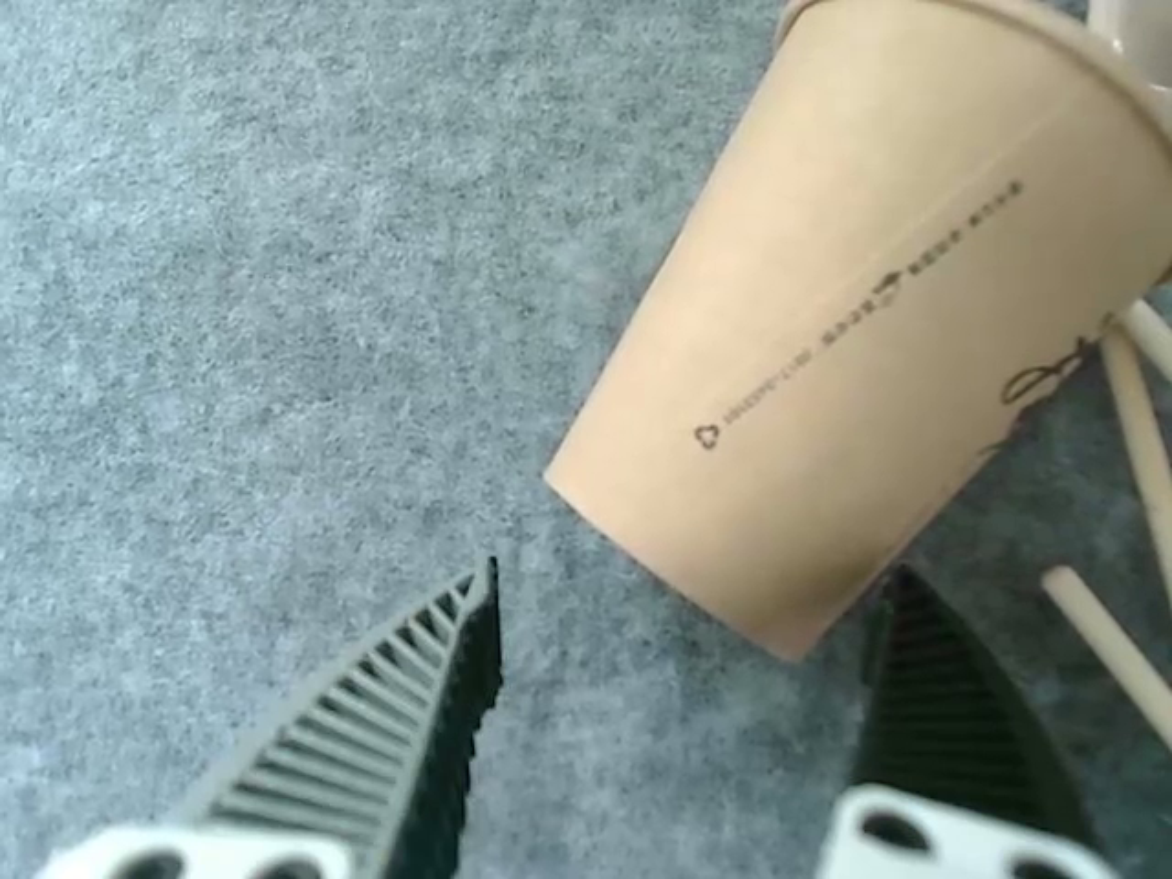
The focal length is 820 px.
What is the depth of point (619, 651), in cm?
16.3
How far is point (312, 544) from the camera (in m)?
0.19
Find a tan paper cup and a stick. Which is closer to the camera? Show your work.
Tan paper cup: pixel (929, 211), depth ≈ 10.6 cm
Stick: pixel (1141, 682), depth ≈ 13.5 cm
Comparison: 10.6 < 13.5
Closer: tan paper cup
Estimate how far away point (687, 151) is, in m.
0.19
